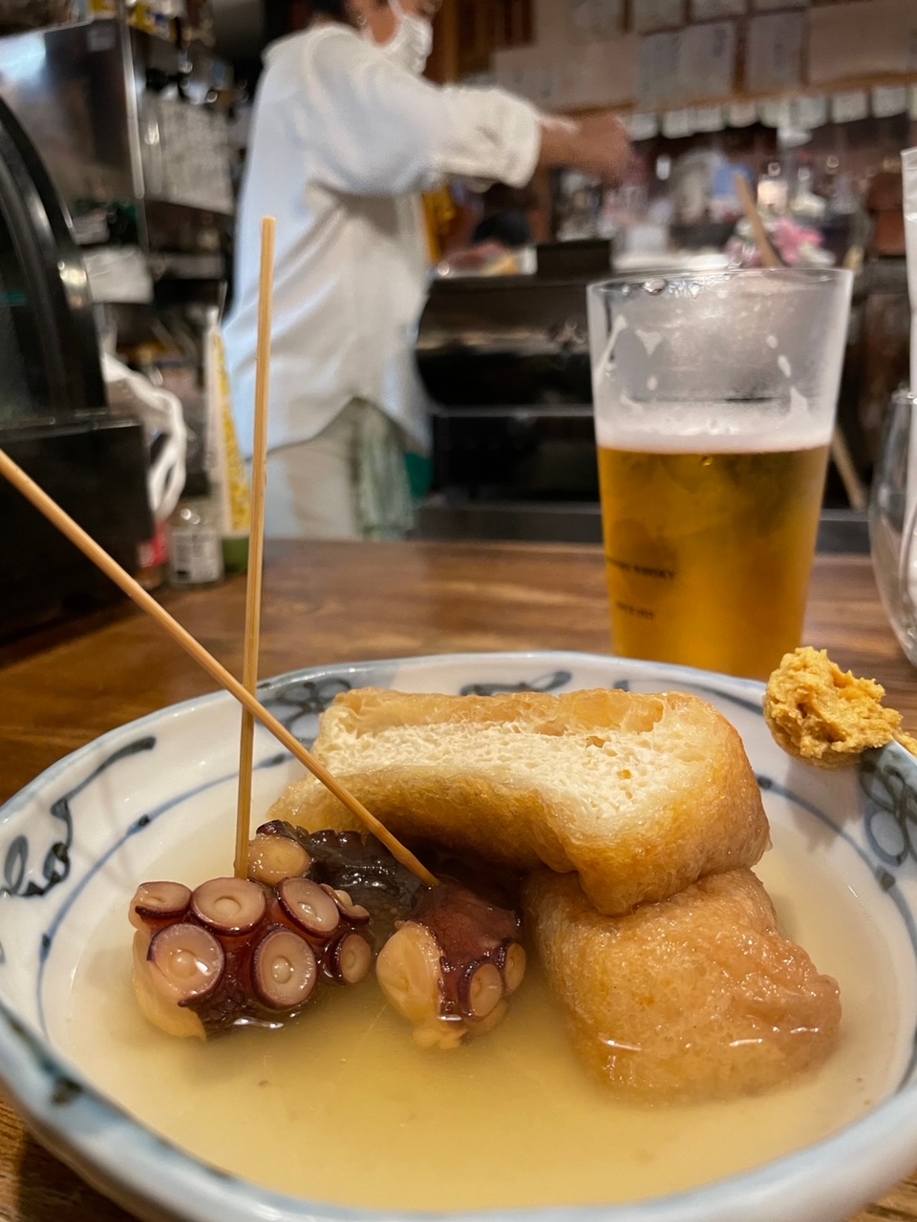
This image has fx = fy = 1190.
Tell me the distance from the viewpoint to the wooden skewer at [253, 544].
a. 15.6 cm b. 22.6 cm
b.
Straight-line distance, the deep-fried tofu pouch at [548, 784] to the surface at [361, 985]?
a. 19.3 cm b. 2.6 cm c. 5.1 cm d. 9.9 cm
c.
Camera distance of the deep-fried tofu pouch at [548, 784]?
a. 22.2 cm b. 36.6 cm
a.
